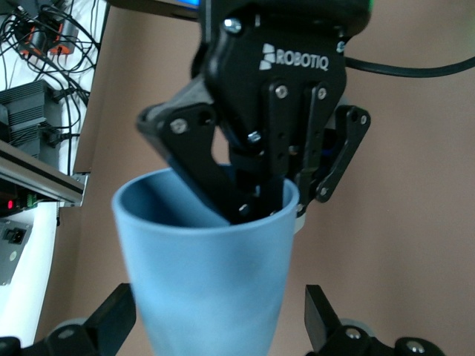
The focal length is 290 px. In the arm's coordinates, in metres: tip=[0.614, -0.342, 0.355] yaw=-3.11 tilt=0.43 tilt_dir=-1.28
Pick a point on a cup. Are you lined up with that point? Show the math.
Cup: pixel (208, 277)
Where the gripper would land: (221, 289)
Error right in the image ≈ 0.005 m (measured parallel to the ground, though from here the point appears left of the landing spot)
Error up in the image ≈ 0.007 m
Image right, in the arm's axes = (cos(yaw), sin(yaw)) = (cos(-3.11), sin(-3.11)) = (-1.000, -0.032)
Image up, in the arm's axes = (-sin(yaw), cos(yaw)) = (0.032, -1.000)
Move = error right × image right + error up × image up = 0.005 × (-1.000, -0.032) + 0.007 × (0.032, -1.000) = (-0.005, -0.007) m
Target = tip + move = (0.614, -0.342) + (-0.005, -0.007) = (0.609, -0.349) m
Length of the move = √((-0.005)² + (-0.007)²) = 0.009 m
Lined up (within 0.02 m)? 0.009 < 0.02, so yes
